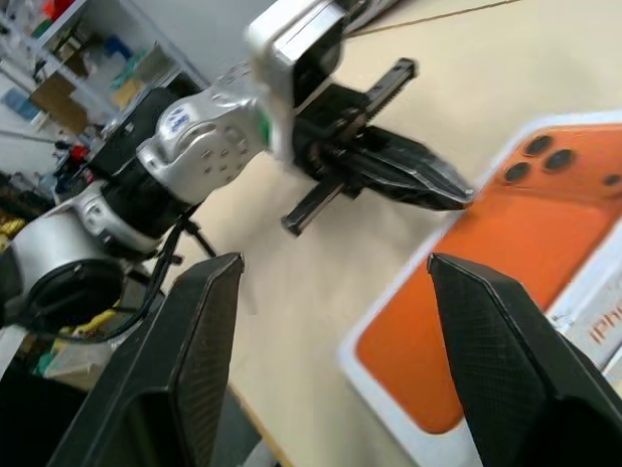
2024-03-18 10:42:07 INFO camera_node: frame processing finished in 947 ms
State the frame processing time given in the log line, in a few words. 947 ms
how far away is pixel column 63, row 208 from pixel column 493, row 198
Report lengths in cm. ~27.8 centimetres
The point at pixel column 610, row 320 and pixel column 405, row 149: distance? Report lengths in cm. ~11.2 centimetres
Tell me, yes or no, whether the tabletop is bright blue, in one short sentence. No, the tabletop is not bright blue.
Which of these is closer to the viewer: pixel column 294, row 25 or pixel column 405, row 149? Pixel column 294, row 25
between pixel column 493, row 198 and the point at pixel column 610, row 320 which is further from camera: Pixel column 493, row 198
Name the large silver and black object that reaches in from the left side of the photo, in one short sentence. It is a robot arm with a gripper at its end.
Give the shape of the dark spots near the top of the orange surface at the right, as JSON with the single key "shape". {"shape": "round"}
